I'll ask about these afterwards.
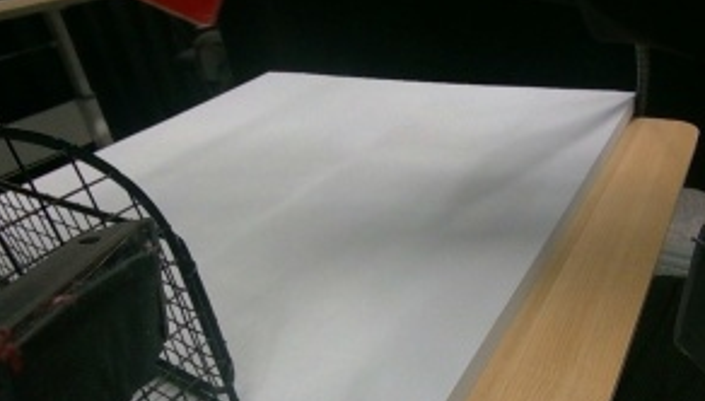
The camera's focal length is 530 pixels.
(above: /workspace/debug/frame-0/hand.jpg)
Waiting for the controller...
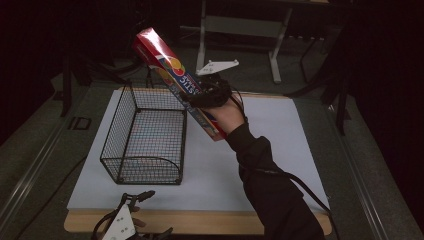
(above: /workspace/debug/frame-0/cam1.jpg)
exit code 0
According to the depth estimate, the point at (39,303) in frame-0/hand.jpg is 6 centimetres from the camera.
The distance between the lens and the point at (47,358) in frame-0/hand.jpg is 6 centimetres.
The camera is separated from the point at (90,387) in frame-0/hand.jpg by 7 centimetres.
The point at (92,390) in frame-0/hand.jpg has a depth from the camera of 7 centimetres.
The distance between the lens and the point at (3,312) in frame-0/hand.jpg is 6 centimetres.
